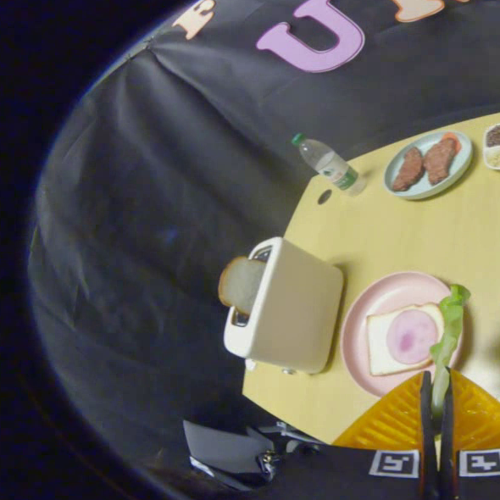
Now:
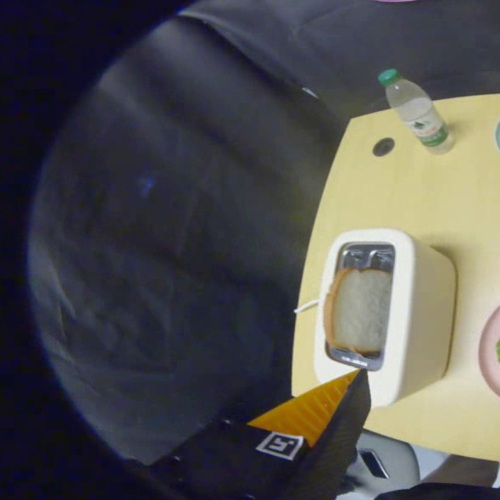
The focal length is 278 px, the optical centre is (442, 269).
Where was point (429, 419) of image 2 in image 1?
[318, 408]
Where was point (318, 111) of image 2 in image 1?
[289, 173]
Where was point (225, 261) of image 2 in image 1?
[214, 287]
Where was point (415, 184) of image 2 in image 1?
[335, 220]
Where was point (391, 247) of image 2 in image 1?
[271, 246]
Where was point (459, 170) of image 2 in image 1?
[363, 205]
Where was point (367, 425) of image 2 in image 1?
[283, 417]
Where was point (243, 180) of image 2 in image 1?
[231, 226]
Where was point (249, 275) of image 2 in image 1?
hidden
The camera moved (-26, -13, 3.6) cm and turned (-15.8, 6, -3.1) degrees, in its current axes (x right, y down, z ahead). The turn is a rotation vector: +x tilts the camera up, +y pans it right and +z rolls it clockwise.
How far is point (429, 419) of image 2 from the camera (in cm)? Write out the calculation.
Match in image 1: (318, 408)
Lens distortion: too large to triangulate
Depth by eye ~ 41.1 cm
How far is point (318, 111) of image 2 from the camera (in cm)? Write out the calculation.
Match in image 1: (289, 173)
Lens distortion: too large to triangulate
Depth by eye ~ 61.5 cm
